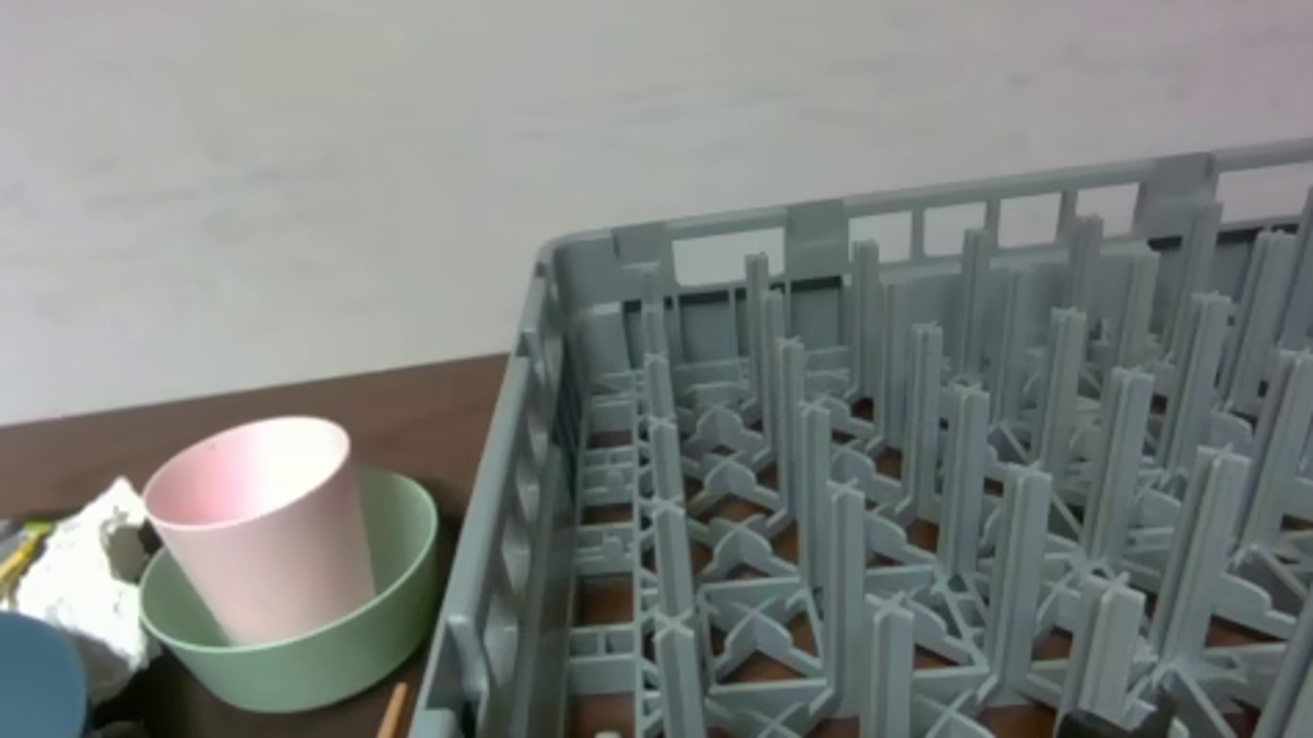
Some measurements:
Query: How much jaw opening does the pink cup require?
A) 64 millimetres B) 132 millimetres C) 31 millimetres D) 15 millimetres
Result: A)
Query: Tell me the distance from the camera to the pink cup.
A) 143 millimetres B) 302 millimetres C) 1360 millimetres D) 641 millimetres
Result: B)
